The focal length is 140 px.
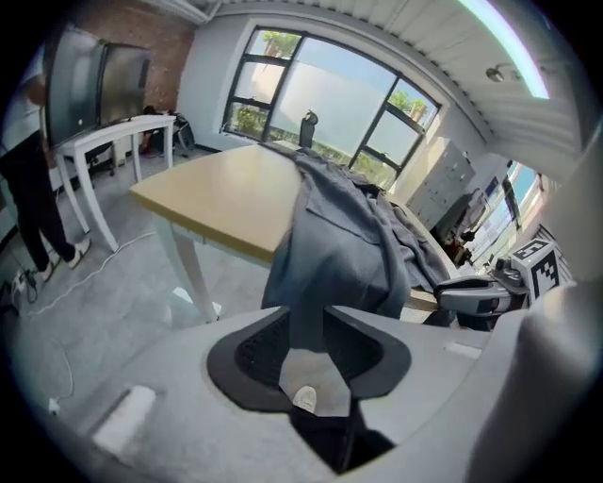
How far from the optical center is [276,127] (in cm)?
209.5

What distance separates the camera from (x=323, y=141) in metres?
2.17

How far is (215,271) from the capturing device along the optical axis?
83.5 cm

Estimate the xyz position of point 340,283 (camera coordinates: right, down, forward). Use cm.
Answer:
(4.8, 5.8, 17.2)

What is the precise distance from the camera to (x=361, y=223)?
0.924 feet

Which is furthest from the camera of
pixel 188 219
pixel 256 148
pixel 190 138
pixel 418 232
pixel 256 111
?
pixel 256 111

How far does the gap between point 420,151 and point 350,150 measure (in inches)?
48.04

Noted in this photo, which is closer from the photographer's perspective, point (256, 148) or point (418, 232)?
point (418, 232)

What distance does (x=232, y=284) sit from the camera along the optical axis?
0.83m

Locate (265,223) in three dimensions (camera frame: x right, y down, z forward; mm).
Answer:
(-56, -21, 203)

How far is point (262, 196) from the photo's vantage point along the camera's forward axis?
0.25 metres

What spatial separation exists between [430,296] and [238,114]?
3.27 m

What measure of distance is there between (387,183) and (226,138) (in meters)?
3.05

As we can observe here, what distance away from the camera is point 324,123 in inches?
77.56

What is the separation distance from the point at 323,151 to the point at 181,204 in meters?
2.63

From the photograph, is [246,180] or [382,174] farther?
[382,174]

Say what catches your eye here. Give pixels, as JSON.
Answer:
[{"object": "garment", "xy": [349, 246]}]

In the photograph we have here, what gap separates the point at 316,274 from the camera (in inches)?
6.67
